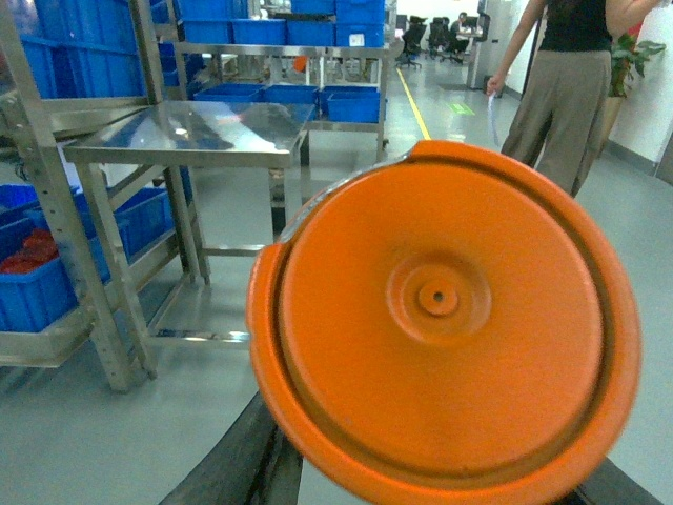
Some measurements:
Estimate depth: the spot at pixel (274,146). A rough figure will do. 1.02 metres.
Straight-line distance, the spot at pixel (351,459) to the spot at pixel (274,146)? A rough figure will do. 1.02 metres.
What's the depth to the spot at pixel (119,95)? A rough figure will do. 1.36 metres.
